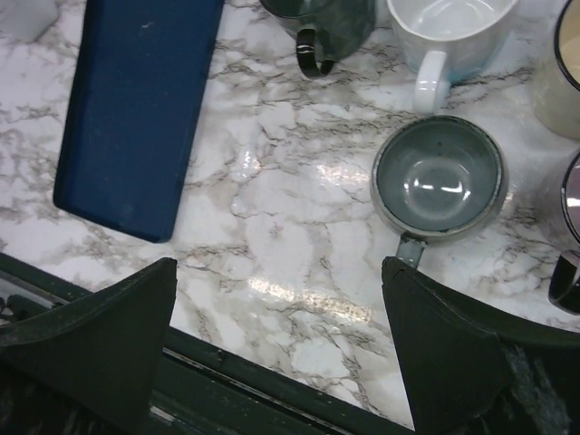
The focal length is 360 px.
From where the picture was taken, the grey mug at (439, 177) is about 30.5 cm away.
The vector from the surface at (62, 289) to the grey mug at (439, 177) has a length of 50.9 cm.
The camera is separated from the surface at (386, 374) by 32.2 cm.
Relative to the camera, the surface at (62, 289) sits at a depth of 49.6 cm.
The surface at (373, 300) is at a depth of 32.9 cm.
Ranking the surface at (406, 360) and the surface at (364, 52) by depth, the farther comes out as the surface at (364, 52).
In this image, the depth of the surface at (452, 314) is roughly 8.5 cm.
